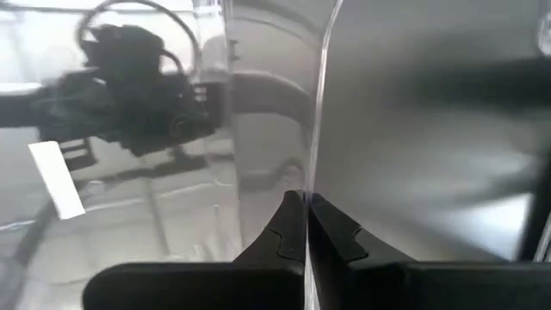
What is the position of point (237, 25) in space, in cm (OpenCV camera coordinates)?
(-2.2, -7.1, 14.8)

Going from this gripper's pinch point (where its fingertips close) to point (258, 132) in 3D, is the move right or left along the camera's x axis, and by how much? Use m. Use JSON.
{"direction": "left", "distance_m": 0.022}

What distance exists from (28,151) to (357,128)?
19.5cm

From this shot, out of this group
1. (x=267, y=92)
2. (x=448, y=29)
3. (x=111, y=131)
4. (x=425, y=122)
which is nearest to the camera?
(x=111, y=131)

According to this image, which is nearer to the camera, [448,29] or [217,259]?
[217,259]

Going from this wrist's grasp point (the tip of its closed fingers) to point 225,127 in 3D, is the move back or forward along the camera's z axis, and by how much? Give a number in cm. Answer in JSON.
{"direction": "forward", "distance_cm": 5.4}

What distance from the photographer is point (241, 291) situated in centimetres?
3.5

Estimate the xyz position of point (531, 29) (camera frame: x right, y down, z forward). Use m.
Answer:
(0.245, -0.124, 0.267)

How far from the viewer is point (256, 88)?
16.4 cm

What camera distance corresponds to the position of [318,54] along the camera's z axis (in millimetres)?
175

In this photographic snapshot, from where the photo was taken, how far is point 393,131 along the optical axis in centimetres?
22.9

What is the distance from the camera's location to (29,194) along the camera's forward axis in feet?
0.43

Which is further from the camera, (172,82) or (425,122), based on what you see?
(425,122)

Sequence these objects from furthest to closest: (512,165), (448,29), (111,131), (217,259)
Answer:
1. (512,165)
2. (448,29)
3. (217,259)
4. (111,131)

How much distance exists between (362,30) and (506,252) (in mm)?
454

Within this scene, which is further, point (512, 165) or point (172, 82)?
point (512, 165)

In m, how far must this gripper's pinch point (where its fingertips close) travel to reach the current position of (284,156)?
0.08

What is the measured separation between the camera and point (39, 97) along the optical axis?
0.12m

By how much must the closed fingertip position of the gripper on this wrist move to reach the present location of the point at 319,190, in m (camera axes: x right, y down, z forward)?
(0.022, 0.006, 0.105)

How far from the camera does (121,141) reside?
0.14 metres

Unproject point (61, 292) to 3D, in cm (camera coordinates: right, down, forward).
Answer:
(-12.1, 7.5, 15.4)

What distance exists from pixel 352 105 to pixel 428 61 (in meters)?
0.08

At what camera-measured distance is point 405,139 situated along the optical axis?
23.8 cm

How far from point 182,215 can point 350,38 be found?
156mm

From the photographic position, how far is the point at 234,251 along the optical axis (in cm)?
19.6

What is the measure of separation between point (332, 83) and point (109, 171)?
14.3cm
